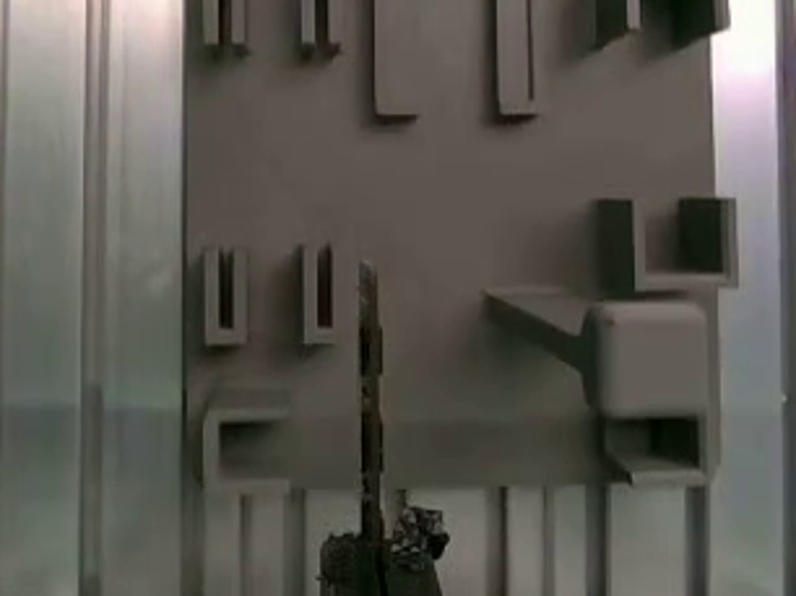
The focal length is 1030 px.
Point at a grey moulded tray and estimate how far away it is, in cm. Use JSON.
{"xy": [464, 110], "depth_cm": 40.4}
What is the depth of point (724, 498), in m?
0.405
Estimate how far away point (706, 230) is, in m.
0.381
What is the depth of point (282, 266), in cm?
40.0
